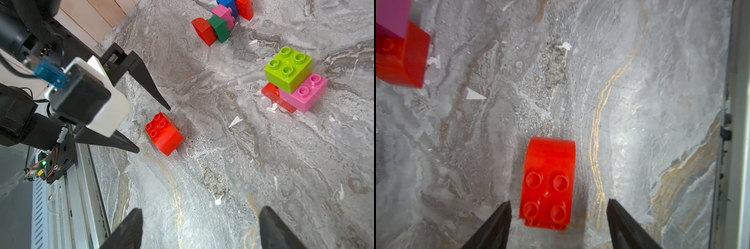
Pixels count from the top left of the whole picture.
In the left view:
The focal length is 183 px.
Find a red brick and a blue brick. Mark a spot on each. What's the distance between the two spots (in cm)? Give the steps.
Red brick: at (273, 95), depth ≈ 22.0 cm
Blue brick: at (227, 1), depth ≈ 31.9 cm
Difference across the image ≈ 16.8 cm
Depth difference = 31.9 - 22.0 = 9.9 cm
Total distance = sqrt(difference across the image^2 + depth difference^2) = sqrt(16.8^2 + 9.9^2) = 19.5 cm
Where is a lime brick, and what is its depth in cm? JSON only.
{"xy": [288, 69], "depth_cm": 17.3}
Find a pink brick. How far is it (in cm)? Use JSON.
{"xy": [307, 95], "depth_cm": 17.5}
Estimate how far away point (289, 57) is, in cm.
18.0
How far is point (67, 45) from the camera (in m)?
0.186
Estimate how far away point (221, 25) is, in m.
0.301
